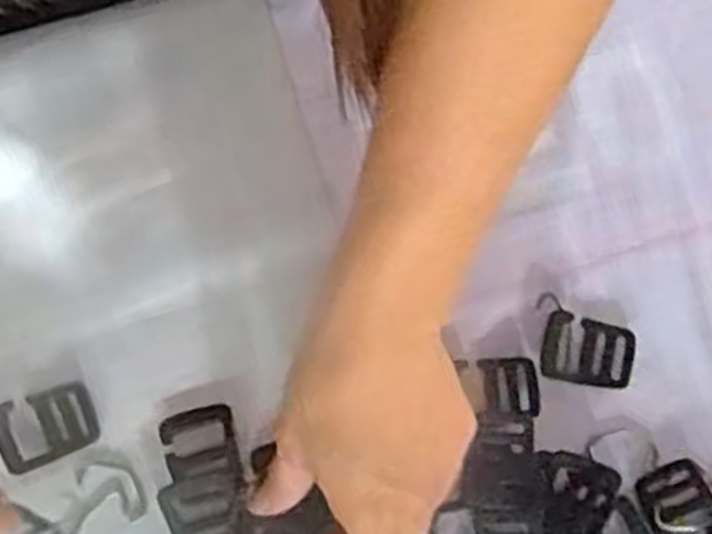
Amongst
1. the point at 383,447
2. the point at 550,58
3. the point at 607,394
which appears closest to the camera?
the point at 550,58

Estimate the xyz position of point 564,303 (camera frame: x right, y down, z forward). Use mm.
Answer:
(98, 17, 465)

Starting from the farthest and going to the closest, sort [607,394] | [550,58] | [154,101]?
[154,101] → [607,394] → [550,58]

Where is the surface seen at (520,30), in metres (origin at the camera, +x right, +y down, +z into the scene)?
(0.049, -0.069, 0.296)

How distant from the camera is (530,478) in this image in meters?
0.44

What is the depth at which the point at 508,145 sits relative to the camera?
0.32 meters

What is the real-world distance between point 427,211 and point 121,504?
21.5cm

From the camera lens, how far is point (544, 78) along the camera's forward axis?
1.001 ft

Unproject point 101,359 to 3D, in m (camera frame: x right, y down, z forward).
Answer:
(-0.116, 0.043, 0.474)

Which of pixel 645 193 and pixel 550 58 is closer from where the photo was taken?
pixel 550 58

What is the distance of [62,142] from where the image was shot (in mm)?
505

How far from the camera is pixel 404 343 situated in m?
0.36

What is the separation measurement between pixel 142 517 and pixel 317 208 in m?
0.16

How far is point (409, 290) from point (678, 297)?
0.578ft

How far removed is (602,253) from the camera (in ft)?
1.55

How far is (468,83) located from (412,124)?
0.02 m

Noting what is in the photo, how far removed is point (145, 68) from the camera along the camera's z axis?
50.1 centimetres

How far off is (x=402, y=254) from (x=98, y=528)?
20.7 cm

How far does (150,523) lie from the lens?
0.45 meters

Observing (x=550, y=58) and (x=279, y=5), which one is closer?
(x=550, y=58)

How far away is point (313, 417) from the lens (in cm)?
37.0

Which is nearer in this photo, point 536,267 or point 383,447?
point 383,447

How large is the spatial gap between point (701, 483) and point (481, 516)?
0.10 meters
